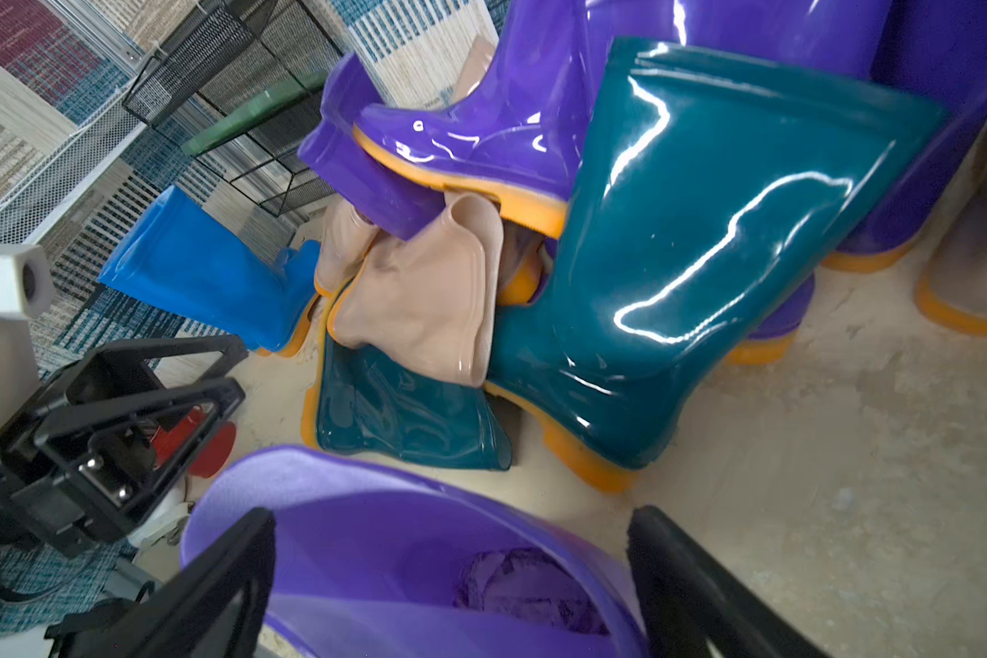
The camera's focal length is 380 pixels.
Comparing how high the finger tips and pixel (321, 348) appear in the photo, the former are lower.
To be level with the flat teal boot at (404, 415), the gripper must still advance 28.0 centimeters.
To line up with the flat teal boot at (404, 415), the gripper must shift left.
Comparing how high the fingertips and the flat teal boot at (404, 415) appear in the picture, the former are lower.
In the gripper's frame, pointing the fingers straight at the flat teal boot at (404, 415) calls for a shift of 5.8 centimeters left and 20.1 centimeters down.
